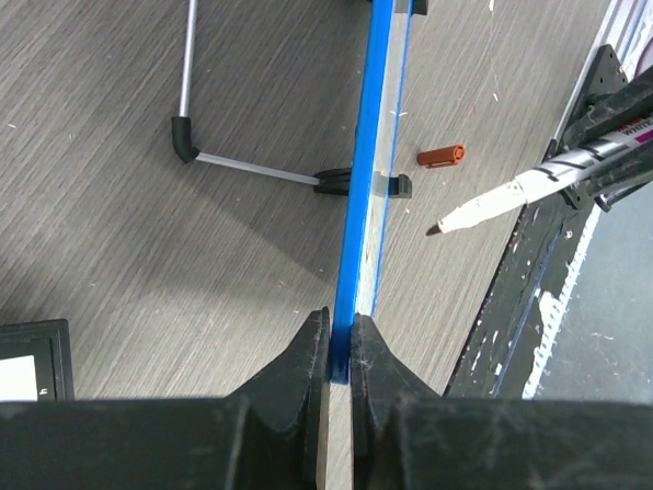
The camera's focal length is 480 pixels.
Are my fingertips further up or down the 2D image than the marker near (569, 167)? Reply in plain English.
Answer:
The fingertips are further down in the 2D image.
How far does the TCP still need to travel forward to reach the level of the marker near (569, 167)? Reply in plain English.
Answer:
Estimated 3.6 cm.
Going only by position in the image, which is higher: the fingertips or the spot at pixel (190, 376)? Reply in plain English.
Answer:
In the image, the fingertips appear higher than the spot at pixel (190, 376).
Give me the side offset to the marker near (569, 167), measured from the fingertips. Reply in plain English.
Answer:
Estimate: 7.3 cm right.
